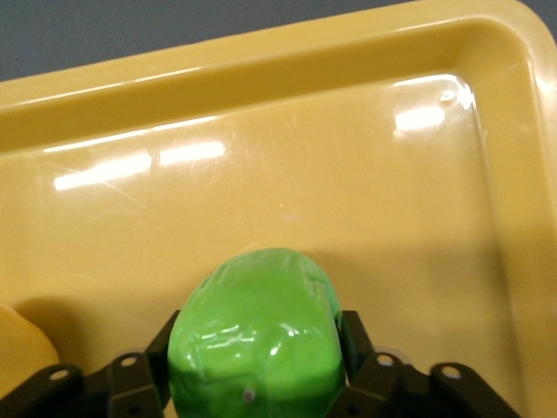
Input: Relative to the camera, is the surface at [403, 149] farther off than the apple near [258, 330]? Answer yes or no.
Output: Yes.
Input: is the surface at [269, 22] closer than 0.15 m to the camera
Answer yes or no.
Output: No.
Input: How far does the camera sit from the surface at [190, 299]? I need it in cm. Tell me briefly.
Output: The surface at [190, 299] is at a depth of 12.1 cm.
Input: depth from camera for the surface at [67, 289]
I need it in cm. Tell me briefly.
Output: The surface at [67, 289] has a depth from the camera of 19.4 cm.
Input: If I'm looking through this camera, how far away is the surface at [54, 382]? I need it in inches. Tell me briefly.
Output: The camera sees the surface at [54, 382] at a depth of 3.9 in.
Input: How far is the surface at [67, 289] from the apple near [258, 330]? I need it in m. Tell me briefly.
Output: The distance separating the surface at [67, 289] and the apple near [258, 330] is roughly 0.148 m.
